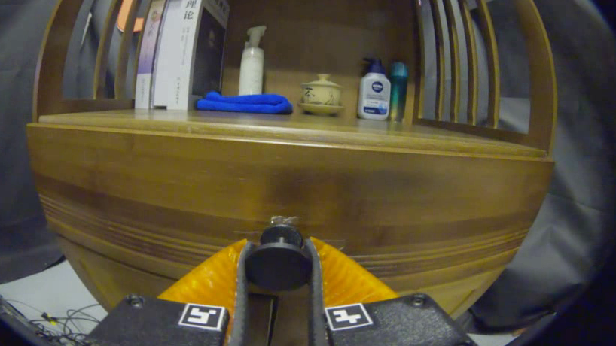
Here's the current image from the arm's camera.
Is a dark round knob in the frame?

yes

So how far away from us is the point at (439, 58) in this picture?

13.9in

